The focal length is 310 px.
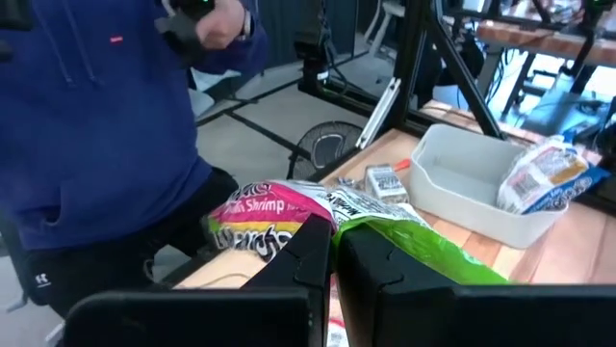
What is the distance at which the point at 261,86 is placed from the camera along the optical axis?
2.889 metres

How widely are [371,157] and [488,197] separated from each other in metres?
0.202

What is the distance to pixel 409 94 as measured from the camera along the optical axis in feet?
2.023

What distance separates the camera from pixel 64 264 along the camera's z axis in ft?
2.206

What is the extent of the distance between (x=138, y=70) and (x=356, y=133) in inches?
31.44

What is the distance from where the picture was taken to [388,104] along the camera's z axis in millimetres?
610

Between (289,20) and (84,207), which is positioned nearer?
(84,207)

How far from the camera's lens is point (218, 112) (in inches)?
97.41

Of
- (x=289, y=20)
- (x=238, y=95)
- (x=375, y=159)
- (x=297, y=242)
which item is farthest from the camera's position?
(x=289, y=20)

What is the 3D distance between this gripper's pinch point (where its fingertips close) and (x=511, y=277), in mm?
390

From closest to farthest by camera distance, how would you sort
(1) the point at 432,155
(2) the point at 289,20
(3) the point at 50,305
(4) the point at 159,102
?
1. (1) the point at 432,155
2. (4) the point at 159,102
3. (3) the point at 50,305
4. (2) the point at 289,20

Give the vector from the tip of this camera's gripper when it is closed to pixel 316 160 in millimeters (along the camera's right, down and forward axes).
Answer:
(32, -61, 1203)

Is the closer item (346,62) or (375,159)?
(375,159)

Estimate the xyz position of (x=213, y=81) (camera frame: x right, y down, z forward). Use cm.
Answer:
(-71.3, -68.7, 242.2)

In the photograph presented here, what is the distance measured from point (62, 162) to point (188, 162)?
245 millimetres

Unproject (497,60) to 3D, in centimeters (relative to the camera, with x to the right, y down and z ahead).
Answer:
(86.4, -49.9, 141.0)

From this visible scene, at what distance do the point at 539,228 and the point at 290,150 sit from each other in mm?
1726

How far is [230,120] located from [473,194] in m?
2.097

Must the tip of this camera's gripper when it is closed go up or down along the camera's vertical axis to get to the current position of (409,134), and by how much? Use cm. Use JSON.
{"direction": "up", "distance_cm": 9.4}

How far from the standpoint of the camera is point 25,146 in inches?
20.86

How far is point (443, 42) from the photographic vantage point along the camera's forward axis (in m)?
0.528

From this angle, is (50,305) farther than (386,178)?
Yes

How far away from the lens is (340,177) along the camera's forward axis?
1.755 feet

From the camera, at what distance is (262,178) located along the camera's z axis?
1834 millimetres

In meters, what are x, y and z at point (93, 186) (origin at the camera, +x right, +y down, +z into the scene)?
(-0.409, 0.030, 0.603)

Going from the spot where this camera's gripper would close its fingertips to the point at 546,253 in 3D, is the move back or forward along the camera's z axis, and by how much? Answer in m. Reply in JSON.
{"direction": "forward", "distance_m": 0.308}

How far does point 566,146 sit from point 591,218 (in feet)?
0.516
